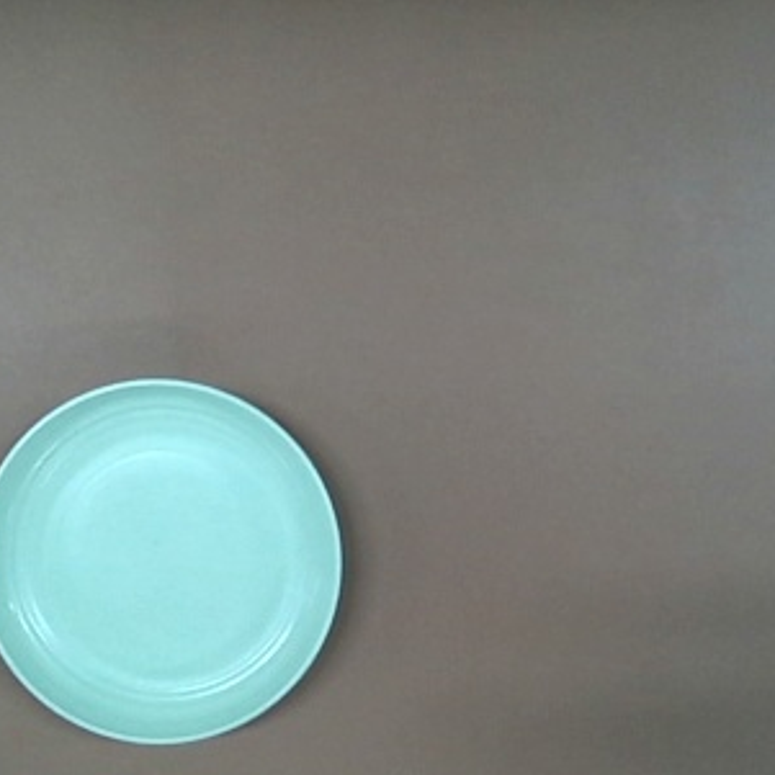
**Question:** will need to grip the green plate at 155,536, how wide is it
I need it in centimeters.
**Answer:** 19.9 centimeters

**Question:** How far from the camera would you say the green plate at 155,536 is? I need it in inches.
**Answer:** 22.0 inches

